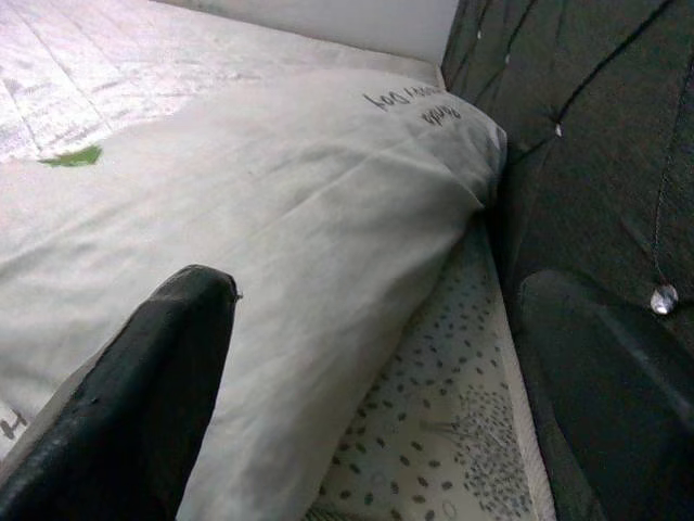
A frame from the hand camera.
### How far back from the lens is point (455, 356)? (Unit: m)
Approx. 0.403 m

### depth from camera for point (605, 118)
(Unit: m)
Approx. 0.359 m

### How far is point (350, 364) away from point (455, 356)? (Unit: m)
Approx. 0.192 m

### Tell me: point (605, 436) or point (280, 277), which is nearer the camera?
Point (605, 436)

